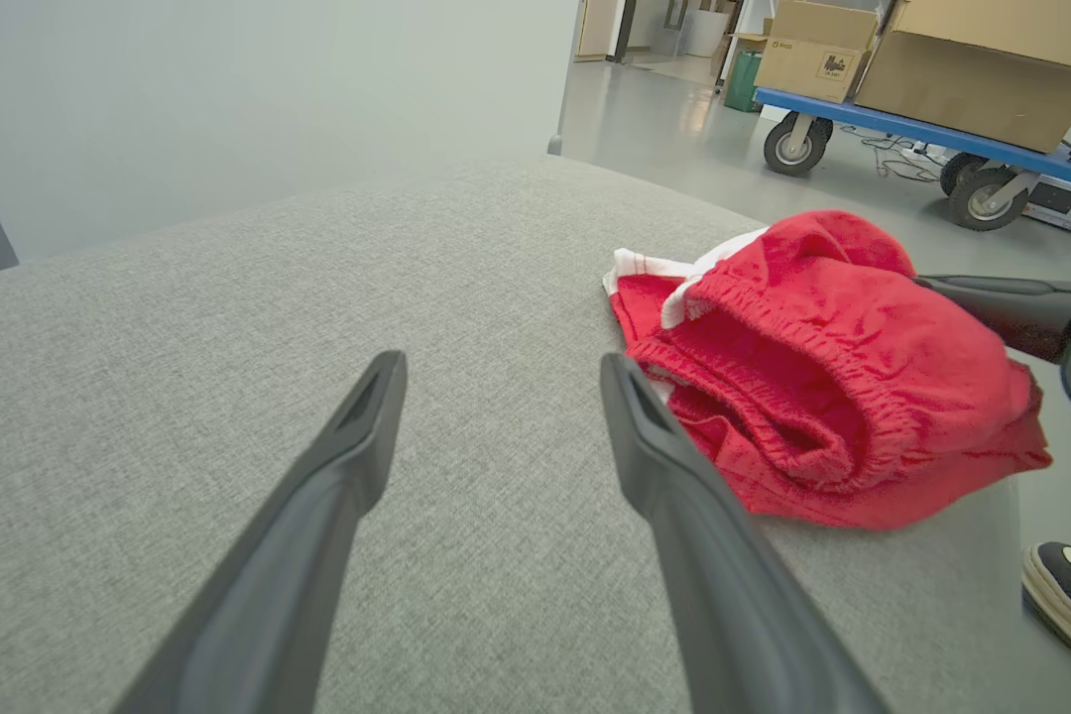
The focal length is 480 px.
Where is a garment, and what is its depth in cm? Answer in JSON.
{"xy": [827, 376], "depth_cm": 18.7}
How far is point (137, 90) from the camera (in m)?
0.483
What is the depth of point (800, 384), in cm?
19.2
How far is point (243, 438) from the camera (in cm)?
16.9
